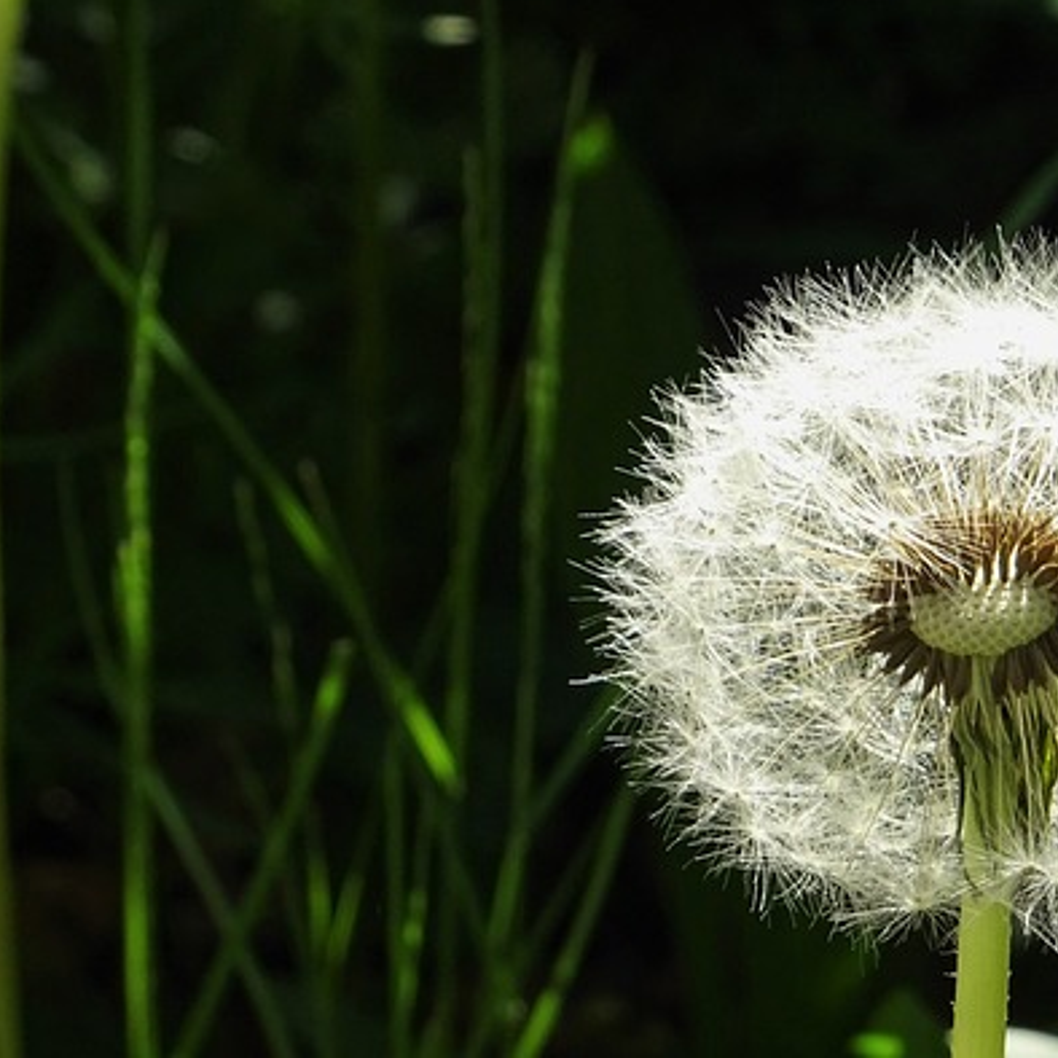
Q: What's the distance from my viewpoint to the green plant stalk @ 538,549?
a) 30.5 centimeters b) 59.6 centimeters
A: a) 30.5 centimeters
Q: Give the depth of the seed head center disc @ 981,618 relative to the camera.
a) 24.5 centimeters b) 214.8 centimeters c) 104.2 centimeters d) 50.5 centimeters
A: a) 24.5 centimeters
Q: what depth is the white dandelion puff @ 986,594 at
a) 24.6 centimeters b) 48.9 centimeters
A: a) 24.6 centimeters
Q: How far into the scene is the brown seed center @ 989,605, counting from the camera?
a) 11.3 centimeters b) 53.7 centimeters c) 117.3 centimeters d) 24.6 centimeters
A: d) 24.6 centimeters
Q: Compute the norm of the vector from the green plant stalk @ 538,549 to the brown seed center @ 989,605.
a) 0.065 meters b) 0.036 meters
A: a) 0.065 meters
